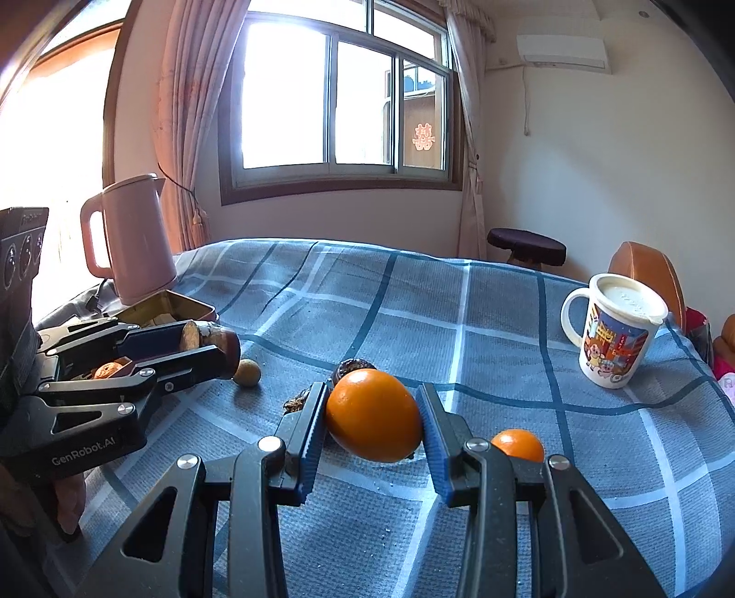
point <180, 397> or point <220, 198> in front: point <180, 397>
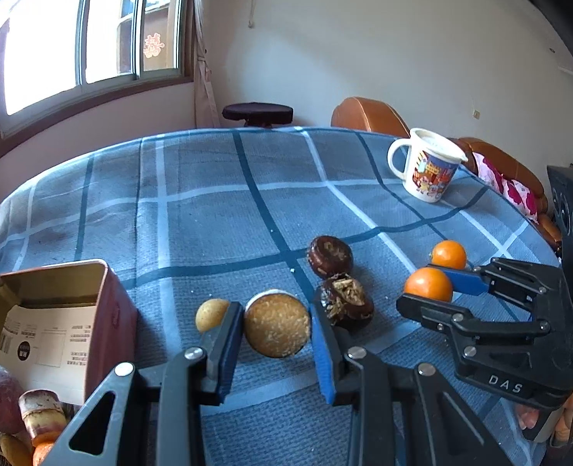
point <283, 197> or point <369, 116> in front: point <283, 197>
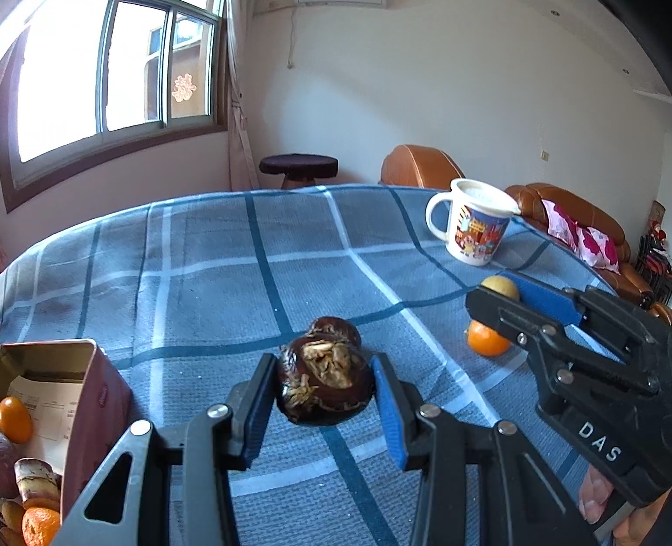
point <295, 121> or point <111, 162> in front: point <111, 162>
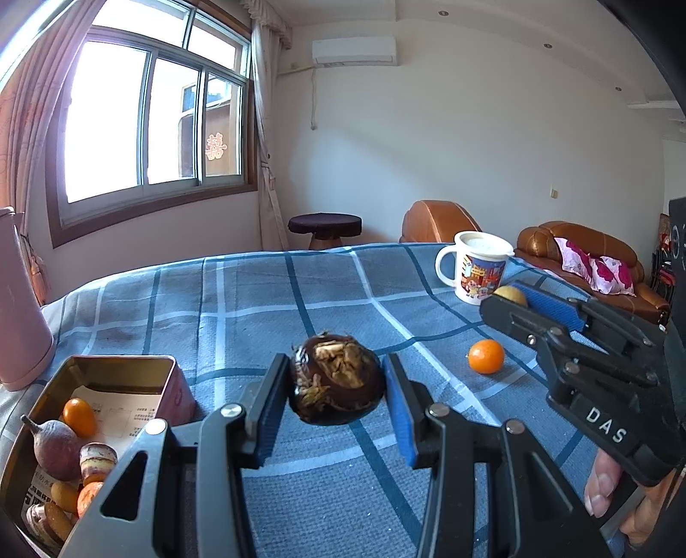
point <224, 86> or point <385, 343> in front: point <385, 343>
